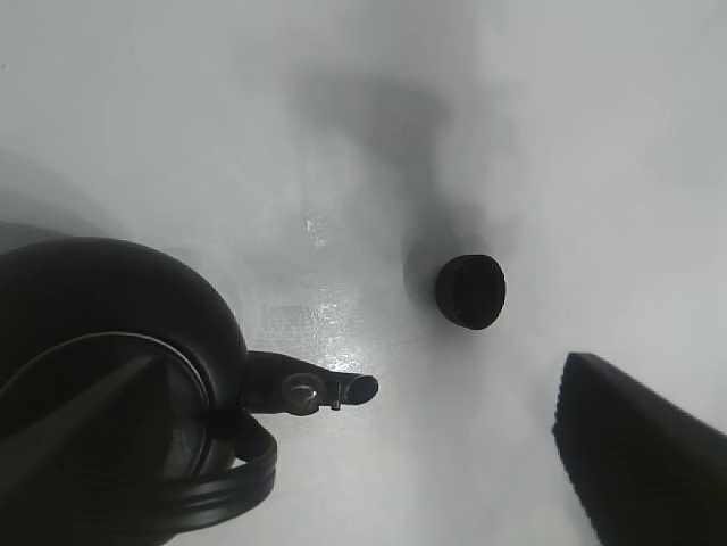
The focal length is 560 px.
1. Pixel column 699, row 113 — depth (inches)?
22.0 inches.
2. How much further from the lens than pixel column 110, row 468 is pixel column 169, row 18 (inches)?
7.9 inches.
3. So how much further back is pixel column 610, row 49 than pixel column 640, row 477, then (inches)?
15.8 inches.
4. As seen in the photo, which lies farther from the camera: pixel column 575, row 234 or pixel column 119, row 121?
Pixel column 575, row 234.
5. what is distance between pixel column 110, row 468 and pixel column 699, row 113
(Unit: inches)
24.5 inches.
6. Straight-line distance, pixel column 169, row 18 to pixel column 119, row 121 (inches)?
2.4 inches.
